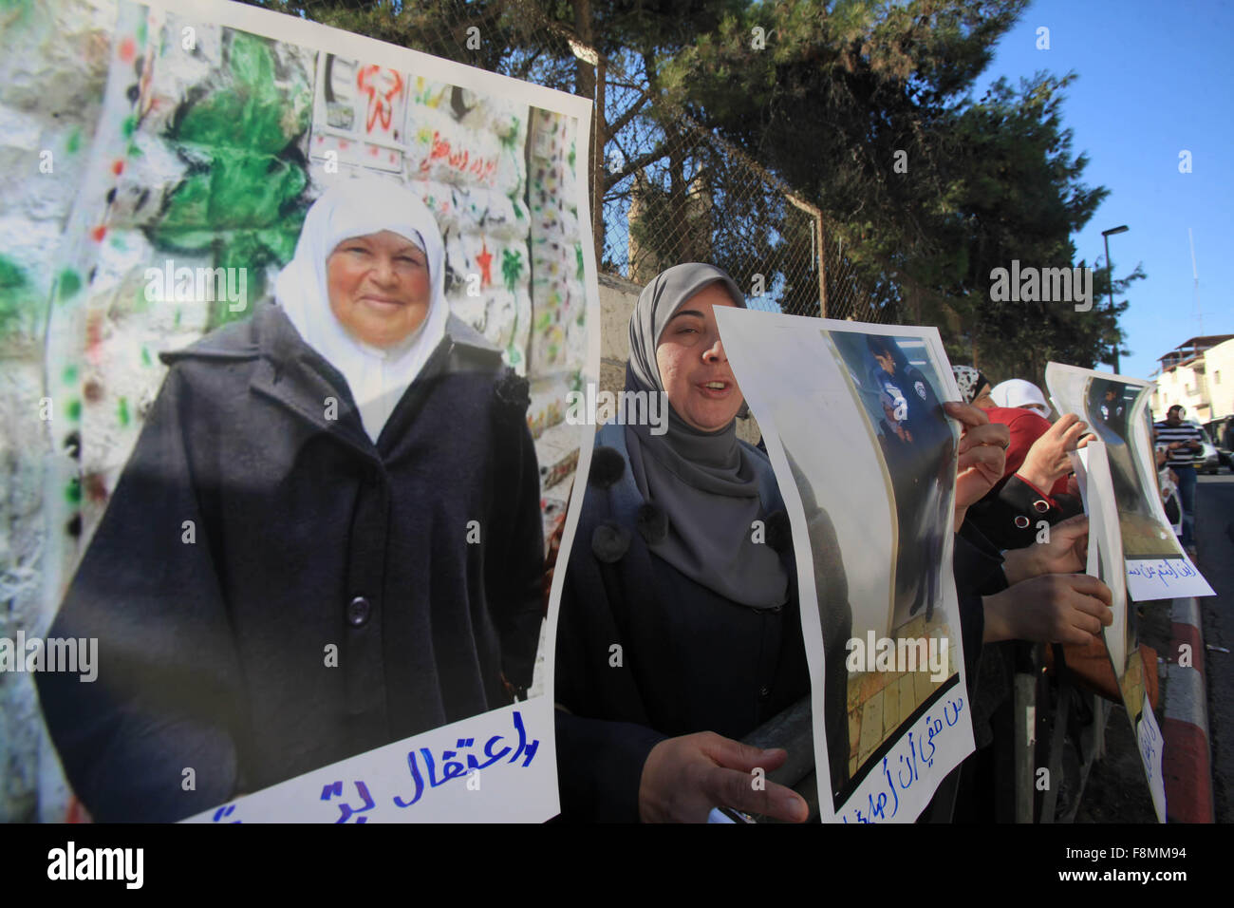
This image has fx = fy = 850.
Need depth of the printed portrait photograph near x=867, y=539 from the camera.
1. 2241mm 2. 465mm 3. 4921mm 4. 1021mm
4
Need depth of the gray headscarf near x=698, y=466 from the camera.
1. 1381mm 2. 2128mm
1
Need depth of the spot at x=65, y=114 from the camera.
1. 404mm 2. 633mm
2
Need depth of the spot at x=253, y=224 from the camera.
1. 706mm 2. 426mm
1
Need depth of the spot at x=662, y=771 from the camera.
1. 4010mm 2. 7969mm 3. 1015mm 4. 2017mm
3
